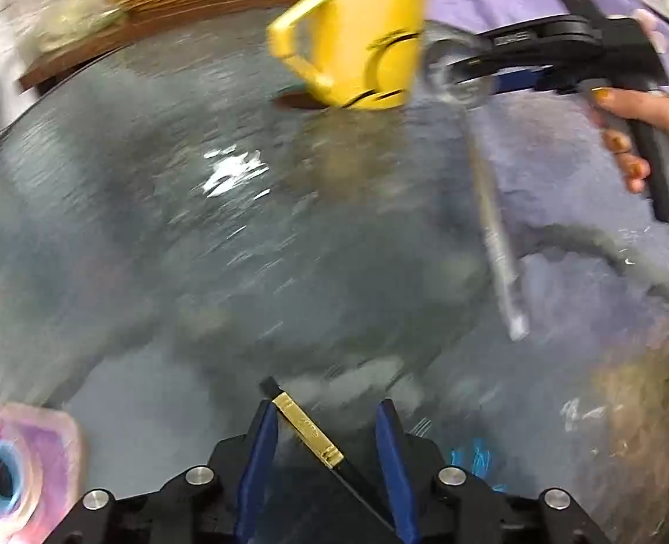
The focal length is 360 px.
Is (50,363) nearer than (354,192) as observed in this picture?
Yes

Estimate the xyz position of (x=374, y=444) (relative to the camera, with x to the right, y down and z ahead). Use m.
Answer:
(0.016, 0.066, 0.127)

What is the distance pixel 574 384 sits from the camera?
0.467 ft

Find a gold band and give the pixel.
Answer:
(308, 427)

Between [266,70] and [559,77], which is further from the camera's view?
[266,70]

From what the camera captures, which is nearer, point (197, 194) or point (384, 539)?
point (384, 539)

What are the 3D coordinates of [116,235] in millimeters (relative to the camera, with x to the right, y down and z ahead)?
(-128, -25, 183)

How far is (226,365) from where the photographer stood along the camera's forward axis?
0.142m

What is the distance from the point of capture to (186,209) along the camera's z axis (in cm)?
19.3

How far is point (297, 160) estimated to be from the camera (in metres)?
0.220

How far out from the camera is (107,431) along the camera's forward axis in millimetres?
120

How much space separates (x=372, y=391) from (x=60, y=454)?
0.455 feet

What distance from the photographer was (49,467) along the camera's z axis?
0.096 metres

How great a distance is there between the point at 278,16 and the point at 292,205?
1.443 ft

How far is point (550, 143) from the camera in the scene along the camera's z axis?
0.874 ft

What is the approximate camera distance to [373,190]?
0.676 ft

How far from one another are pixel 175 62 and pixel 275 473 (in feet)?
1.398

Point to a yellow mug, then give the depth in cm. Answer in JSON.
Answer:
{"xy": [362, 36], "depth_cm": 20.0}

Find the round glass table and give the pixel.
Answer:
(212, 251)

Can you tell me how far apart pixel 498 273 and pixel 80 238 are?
0.247m

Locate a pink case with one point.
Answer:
(3, 484)
